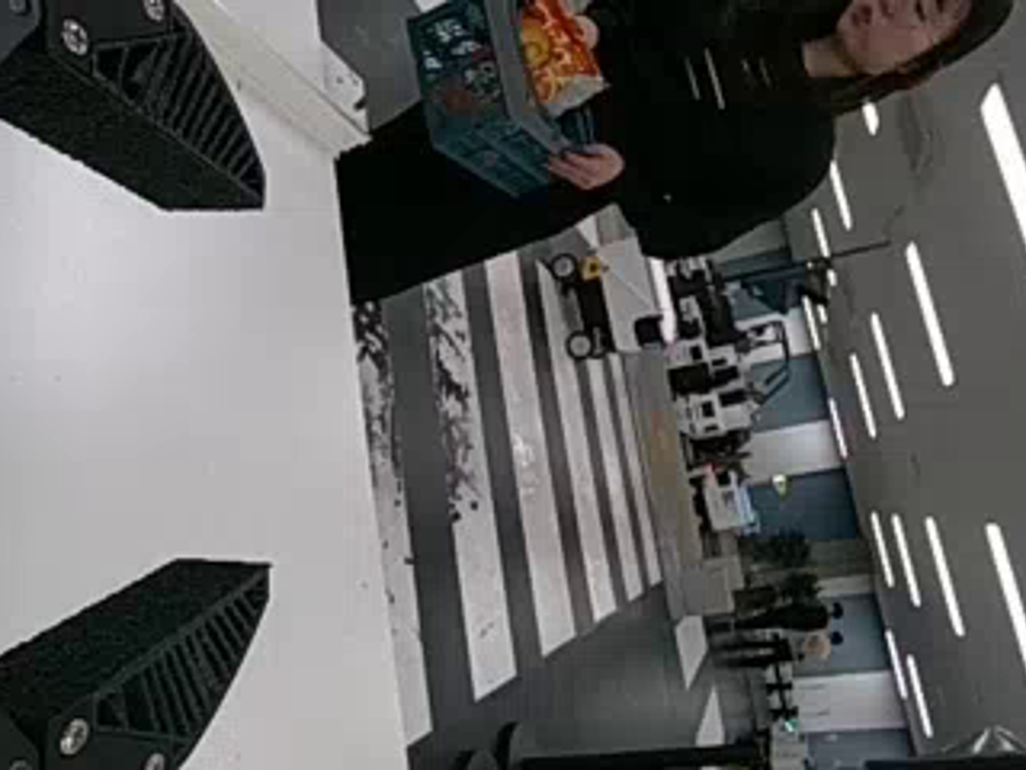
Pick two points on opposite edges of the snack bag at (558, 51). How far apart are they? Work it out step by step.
Actual span ≈ 8.6 cm
Edge pixels: (529, 66), (581, 40)
Span in pixels = sqrt((581 - 529)^2 + (66 - 40)^2) = 58 px
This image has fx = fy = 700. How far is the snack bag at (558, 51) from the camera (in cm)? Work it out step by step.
Depth = focal length * actual span / span in pixels = 700 * 8.6 / 58 = 103.8 cm
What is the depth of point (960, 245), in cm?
486.7
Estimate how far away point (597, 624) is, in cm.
403.7
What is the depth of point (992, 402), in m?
4.92
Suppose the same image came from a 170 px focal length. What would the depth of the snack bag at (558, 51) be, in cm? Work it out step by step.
Depth = focal length * actual span / span in pixels = 170 * 8.6 / 58 = 25.2 cm
